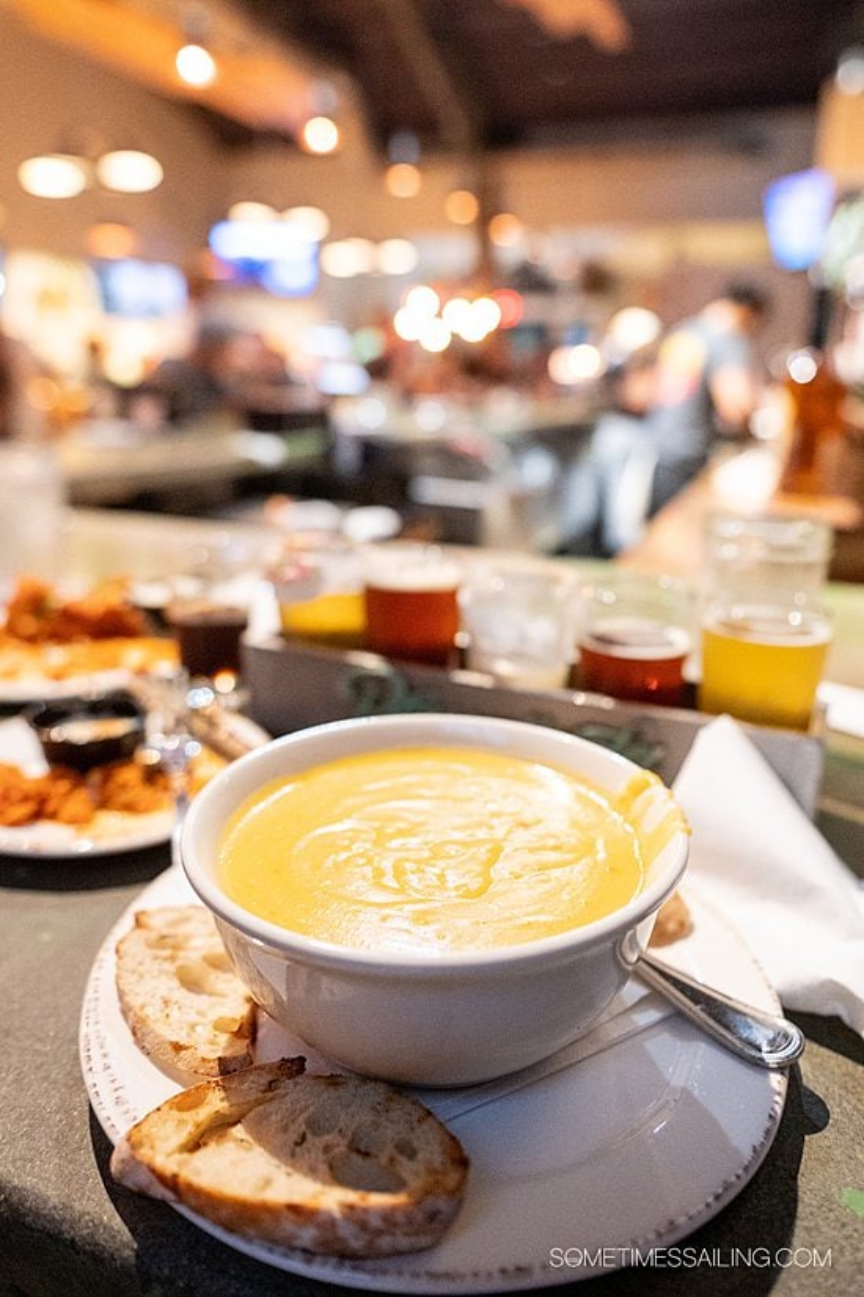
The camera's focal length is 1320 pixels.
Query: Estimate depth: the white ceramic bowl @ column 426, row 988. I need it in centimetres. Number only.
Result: 38.0
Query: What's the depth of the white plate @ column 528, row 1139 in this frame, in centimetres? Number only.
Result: 40.4
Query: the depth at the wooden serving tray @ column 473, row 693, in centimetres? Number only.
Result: 68.6
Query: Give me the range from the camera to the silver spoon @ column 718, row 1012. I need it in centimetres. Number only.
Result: 45.1
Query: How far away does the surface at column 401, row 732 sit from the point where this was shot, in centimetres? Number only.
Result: 54.6
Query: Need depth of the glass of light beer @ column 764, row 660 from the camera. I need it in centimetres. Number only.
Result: 62.6
